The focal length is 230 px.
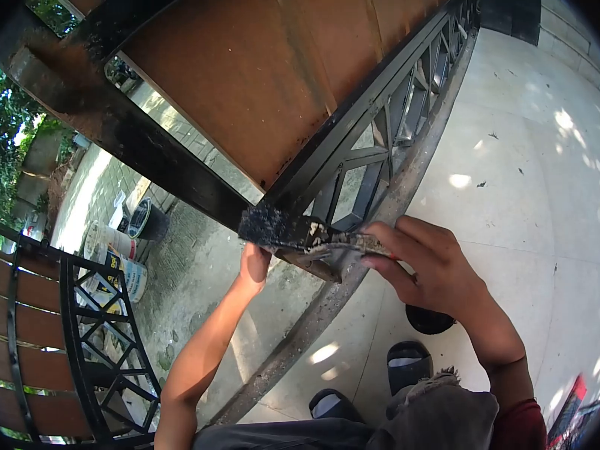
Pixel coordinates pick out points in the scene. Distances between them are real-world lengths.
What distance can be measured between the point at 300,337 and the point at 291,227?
554mm

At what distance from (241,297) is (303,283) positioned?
357mm

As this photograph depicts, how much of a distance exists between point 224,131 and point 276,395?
677 millimetres

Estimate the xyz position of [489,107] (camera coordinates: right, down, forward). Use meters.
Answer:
(0.789, -0.494, 0.617)

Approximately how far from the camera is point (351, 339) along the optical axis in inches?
21.43

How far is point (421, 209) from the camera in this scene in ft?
1.938

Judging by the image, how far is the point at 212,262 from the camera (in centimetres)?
95.1

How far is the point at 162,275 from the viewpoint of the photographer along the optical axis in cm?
112.0

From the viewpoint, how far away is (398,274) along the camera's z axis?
0.620ft

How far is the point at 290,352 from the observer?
2.111 ft

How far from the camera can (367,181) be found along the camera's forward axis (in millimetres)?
528

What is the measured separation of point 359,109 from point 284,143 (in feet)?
0.452

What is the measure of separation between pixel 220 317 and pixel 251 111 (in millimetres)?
292

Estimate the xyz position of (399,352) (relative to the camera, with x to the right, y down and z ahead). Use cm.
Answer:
(24.7, 31.3, 46.8)

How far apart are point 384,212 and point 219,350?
1.973 ft

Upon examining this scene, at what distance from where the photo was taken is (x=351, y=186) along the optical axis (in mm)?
756

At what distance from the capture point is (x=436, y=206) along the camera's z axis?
0.578 meters

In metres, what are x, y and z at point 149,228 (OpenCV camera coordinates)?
(-0.892, 0.014, 1.164)
